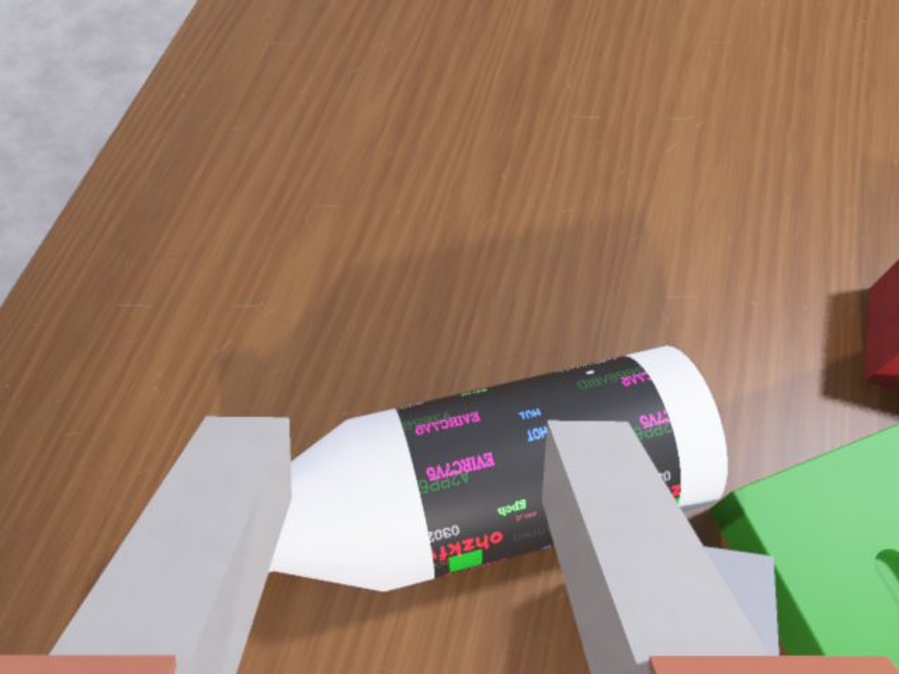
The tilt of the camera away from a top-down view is 27°.
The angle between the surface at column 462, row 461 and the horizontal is 4°.
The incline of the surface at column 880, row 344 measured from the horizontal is 90°.
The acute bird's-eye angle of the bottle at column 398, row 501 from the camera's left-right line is 15°.
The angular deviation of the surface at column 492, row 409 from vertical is 63°.
